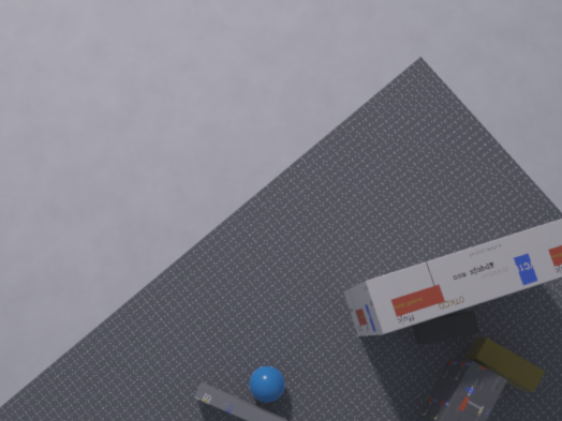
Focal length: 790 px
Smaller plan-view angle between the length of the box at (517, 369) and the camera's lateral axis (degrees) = 30 deg
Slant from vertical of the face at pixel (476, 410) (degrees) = 90 deg
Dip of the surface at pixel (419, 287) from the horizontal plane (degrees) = 0 deg
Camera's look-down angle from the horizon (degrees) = 80 deg
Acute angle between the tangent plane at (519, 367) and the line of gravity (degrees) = 90 deg
